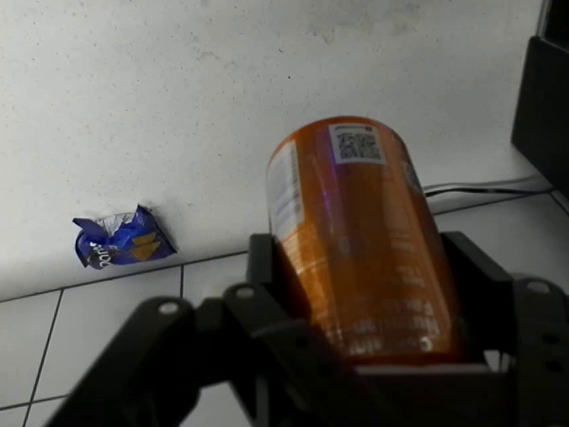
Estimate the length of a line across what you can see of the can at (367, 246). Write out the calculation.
Real size ~ 4.9 cm
Edges: (278, 267), (437, 230)
Apparent size = sqrt((437 - 278)**2 + (267 - 230)**2) = 163 px
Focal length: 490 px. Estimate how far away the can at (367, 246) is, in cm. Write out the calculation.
Depth = focal length * real size / apparent size = 490 * 4.9 / 163 = 14.7 cm
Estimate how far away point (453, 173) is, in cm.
72.1
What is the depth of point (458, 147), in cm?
69.2
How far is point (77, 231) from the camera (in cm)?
72.3
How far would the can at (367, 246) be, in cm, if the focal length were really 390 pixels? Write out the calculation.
Depth = focal length * real size / apparent size = 390 * 4.9 / 163 = 11.7 cm
